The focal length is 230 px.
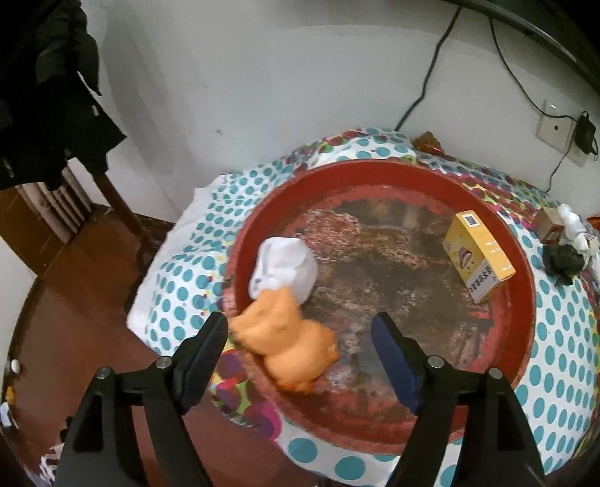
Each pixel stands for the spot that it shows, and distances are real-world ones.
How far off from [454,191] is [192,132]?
0.666 m

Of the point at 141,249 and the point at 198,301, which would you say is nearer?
the point at 198,301

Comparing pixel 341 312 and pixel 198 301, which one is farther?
pixel 198 301

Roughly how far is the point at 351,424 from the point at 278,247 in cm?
15.8

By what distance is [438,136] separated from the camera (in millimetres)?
344

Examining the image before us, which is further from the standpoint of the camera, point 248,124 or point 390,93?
point 248,124

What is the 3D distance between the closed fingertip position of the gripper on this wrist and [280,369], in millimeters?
49

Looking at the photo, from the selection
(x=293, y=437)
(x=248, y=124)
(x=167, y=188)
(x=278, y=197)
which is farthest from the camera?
(x=167, y=188)

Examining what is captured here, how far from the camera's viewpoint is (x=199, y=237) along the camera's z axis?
19.55 inches

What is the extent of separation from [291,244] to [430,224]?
185 millimetres

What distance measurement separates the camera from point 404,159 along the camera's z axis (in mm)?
315

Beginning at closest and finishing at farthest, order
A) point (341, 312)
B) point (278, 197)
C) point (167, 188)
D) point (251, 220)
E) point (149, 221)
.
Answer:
point (341, 312)
point (251, 220)
point (278, 197)
point (167, 188)
point (149, 221)

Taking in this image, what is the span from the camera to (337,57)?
11.82 inches

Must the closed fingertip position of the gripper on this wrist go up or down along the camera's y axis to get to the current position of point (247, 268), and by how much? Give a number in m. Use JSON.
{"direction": "up", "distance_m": 0.021}

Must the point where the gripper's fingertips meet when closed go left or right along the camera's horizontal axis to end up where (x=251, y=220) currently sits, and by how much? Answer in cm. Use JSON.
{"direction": "left", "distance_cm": 4.9}

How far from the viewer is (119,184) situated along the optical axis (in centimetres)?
101.4

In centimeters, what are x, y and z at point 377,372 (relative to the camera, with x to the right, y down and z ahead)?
(6.5, 9.9, 16.7)

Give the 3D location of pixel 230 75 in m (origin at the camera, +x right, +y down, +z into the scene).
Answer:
(-0.156, -0.404, 0.388)

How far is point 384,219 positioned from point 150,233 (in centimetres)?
98.8

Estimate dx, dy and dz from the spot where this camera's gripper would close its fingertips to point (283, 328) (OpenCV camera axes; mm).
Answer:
(-9, 10, 4)

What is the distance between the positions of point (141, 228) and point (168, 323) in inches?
27.69

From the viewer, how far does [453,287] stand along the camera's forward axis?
0.665 ft

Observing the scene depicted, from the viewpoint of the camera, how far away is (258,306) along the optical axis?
6.14 inches

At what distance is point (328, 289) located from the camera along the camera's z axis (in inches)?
8.71

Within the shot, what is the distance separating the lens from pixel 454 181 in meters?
0.246

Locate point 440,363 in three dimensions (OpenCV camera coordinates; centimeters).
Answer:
(5.1, 4.0, 6.6)

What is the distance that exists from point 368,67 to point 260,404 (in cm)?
49.9
